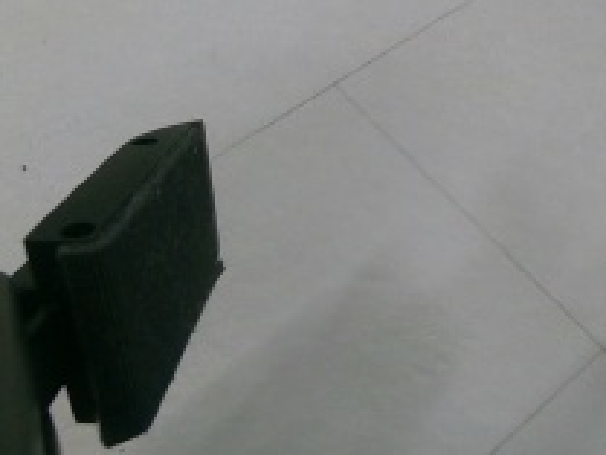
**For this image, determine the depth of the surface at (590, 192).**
14.1 cm

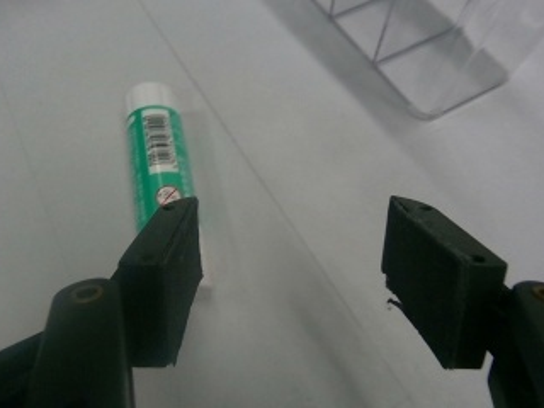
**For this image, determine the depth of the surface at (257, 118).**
18.4 cm

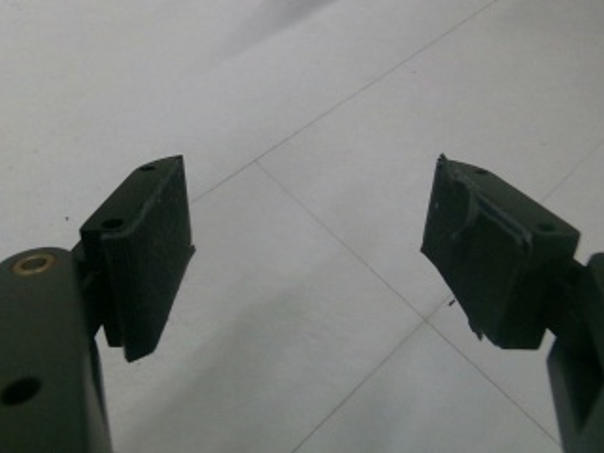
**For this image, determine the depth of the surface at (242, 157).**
17.6 cm

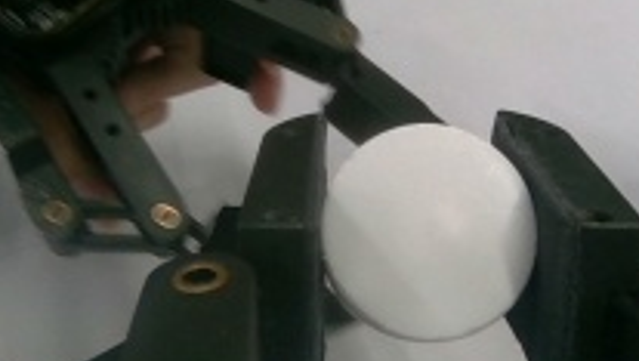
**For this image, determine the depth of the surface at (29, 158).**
14.6 cm

